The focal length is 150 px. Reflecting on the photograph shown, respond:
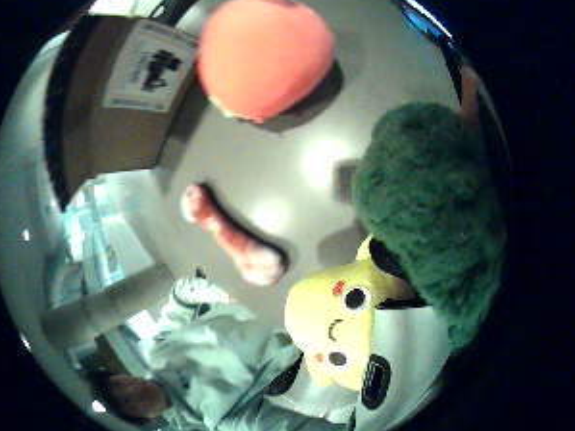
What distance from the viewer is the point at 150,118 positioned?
5.85 inches

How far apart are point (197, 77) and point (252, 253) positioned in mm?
291

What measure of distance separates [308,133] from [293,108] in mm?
33

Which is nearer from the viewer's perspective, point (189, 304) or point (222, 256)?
point (222, 256)

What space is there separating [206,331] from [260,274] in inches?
16.00

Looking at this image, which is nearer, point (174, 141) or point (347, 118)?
point (347, 118)

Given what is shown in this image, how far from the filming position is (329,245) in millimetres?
165

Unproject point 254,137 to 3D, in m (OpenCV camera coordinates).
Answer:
(-0.036, -0.092, 0.158)

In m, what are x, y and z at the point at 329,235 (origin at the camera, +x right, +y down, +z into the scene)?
(0.046, 0.022, 0.162)

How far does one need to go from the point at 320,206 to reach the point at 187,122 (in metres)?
0.247

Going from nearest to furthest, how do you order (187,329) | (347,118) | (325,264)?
(347,118), (325,264), (187,329)

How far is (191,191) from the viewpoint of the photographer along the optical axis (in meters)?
0.177

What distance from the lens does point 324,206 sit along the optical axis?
0.156m

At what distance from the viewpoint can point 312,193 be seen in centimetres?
15.6

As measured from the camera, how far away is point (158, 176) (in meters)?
0.248

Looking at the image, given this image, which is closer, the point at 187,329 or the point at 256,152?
the point at 256,152

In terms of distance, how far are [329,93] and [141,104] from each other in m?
0.263

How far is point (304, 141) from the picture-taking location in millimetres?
144

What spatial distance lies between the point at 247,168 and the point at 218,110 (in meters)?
0.098

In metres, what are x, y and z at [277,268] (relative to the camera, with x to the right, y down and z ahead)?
(-0.010, 0.062, 0.169)

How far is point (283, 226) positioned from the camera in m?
0.178

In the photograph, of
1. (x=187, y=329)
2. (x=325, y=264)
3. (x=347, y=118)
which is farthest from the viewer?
(x=187, y=329)

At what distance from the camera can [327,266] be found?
0.565ft
